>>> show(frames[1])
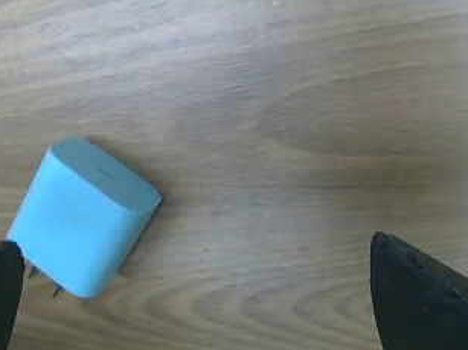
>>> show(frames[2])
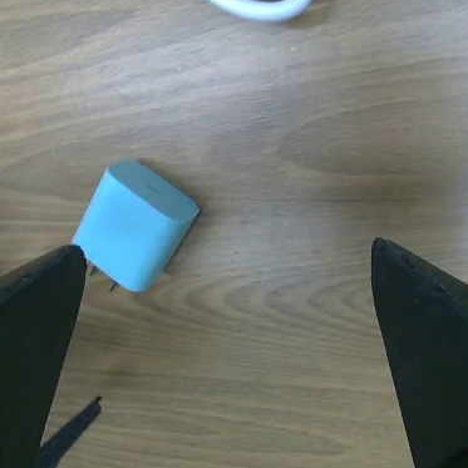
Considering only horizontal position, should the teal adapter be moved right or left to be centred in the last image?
right
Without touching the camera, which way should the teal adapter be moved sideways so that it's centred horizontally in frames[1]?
right
